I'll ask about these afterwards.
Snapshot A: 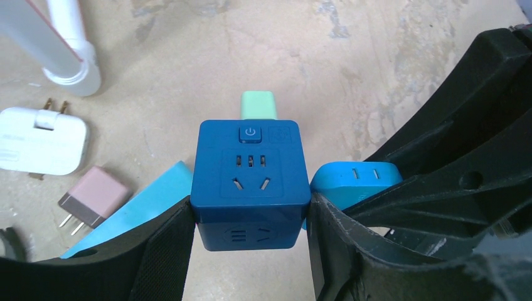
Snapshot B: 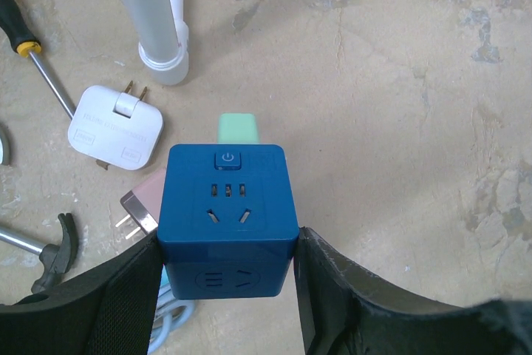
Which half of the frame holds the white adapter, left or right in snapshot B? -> Left.
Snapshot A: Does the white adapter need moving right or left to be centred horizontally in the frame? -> Right.
